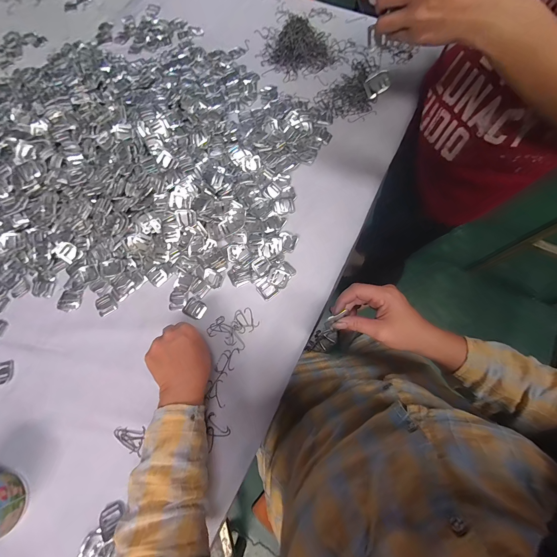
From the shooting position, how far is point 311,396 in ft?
1.465

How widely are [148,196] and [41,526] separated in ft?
1.642

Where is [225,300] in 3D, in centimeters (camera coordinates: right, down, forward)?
(-8.9, 3.8, 45.8)

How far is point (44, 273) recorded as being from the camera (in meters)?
0.477

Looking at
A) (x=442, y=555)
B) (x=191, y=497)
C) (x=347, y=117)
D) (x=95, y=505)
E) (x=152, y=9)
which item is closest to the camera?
(x=442, y=555)

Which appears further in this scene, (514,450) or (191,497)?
(191,497)

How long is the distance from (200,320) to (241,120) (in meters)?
0.421

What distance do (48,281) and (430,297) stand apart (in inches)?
53.72

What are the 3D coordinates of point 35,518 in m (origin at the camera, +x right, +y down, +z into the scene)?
(-0.334, 0.331, 0.373)

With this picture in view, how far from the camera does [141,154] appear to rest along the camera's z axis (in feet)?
1.601

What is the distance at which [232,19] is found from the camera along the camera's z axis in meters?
0.664

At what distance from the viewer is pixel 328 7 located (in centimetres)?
65.6

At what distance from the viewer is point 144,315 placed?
45.8 cm

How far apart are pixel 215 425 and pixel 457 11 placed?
56.4cm

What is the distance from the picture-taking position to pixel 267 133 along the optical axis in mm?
532

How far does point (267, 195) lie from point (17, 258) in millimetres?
461

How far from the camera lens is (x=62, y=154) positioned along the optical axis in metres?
0.491

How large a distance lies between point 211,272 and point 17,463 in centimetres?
38.8

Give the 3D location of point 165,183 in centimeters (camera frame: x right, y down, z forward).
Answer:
(-19.7, -16.5, 47.1)

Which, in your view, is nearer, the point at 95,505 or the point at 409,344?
the point at 409,344

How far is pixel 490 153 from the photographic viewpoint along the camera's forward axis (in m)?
0.441

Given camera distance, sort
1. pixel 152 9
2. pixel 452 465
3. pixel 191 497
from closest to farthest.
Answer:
pixel 452 465
pixel 191 497
pixel 152 9
